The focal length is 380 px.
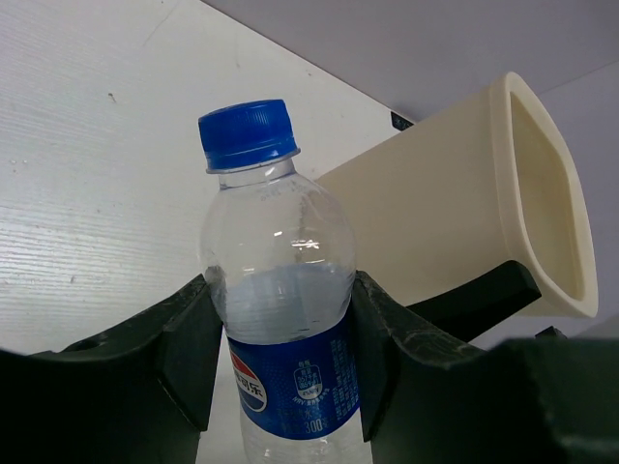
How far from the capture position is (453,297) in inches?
7.49

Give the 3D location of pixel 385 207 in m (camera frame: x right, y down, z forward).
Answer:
(0.084, -0.029, 0.383)

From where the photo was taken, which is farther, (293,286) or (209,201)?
(209,201)

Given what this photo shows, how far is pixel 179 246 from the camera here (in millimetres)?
375

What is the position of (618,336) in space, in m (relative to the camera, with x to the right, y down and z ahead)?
(0.471, 0.151, 0.560)

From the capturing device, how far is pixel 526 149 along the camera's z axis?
16.70 inches

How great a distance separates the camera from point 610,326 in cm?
56.6

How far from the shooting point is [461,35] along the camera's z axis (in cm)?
53.3

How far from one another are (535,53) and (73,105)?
63.3cm

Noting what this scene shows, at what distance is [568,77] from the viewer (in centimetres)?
63.8

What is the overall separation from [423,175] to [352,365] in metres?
0.264

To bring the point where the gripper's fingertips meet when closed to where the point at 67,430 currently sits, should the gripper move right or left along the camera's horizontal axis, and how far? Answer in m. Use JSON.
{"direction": "left", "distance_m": 0.029}

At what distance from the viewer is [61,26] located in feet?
1.119

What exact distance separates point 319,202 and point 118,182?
288 mm

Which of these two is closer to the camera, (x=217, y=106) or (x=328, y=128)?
(x=217, y=106)

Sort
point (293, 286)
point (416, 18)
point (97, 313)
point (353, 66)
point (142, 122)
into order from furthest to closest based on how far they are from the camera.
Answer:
point (353, 66), point (416, 18), point (142, 122), point (97, 313), point (293, 286)

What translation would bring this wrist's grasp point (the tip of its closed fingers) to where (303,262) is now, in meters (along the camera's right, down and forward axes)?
(0.006, -0.009, -0.034)

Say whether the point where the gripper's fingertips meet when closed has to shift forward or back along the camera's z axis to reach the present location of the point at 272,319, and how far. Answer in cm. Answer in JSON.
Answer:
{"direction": "back", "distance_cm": 3.2}

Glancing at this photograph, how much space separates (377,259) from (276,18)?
343mm

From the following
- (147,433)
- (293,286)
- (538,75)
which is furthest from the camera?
(538,75)

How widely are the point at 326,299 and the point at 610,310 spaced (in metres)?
0.648

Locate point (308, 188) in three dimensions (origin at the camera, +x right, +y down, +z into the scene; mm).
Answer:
(2, -15, 123)

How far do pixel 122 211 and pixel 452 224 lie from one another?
291 mm

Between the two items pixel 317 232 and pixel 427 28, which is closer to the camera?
pixel 317 232

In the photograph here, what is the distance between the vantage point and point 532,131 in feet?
1.316

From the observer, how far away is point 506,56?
58.1 centimetres

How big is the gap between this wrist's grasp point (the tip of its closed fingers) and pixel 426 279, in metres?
0.231
